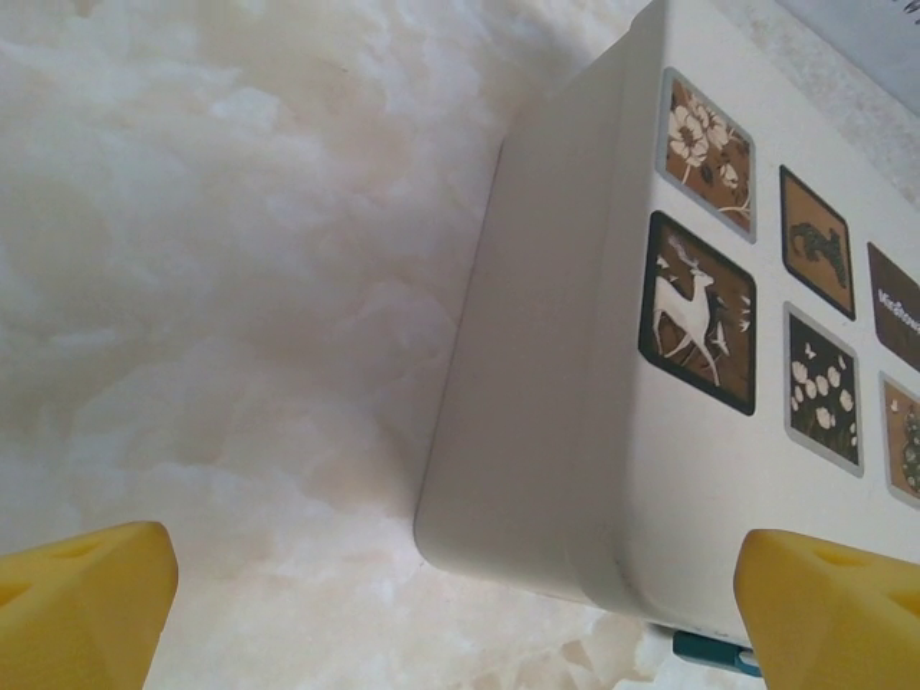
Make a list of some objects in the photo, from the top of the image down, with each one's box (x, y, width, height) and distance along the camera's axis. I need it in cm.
1. white storage box: [415, 0, 505, 644]; 12.7 cm
2. teal plastic object: [673, 631, 89, 47]; 19.9 cm

